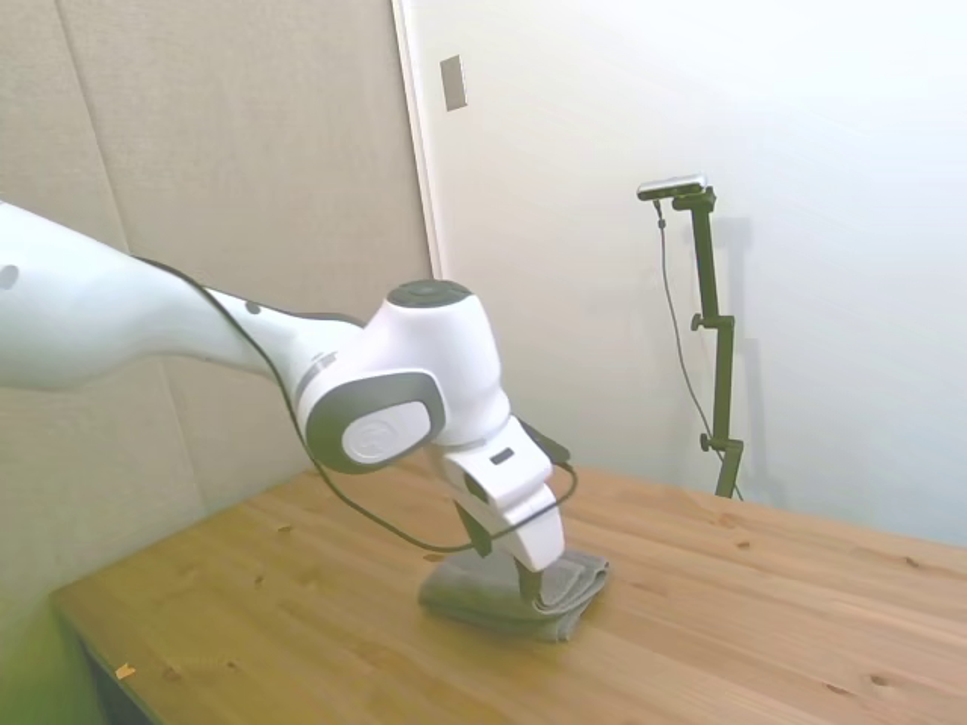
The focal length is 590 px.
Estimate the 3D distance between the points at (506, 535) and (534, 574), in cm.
7.3
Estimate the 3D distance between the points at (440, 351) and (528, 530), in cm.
17.1
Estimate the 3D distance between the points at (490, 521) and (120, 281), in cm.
36.8
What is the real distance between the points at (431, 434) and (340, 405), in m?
0.076
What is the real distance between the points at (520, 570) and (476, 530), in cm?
9.3
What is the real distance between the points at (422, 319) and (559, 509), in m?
0.206
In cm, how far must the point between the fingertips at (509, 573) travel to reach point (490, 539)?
4.4
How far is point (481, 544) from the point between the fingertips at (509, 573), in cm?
4.5
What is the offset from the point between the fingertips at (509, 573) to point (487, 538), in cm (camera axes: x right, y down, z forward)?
-2.5, -3.2, 2.2
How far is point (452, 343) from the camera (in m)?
0.468
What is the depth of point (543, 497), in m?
0.510
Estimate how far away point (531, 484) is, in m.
0.498
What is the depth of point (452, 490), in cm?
62.8
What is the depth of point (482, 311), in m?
0.487
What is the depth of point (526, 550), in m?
0.511
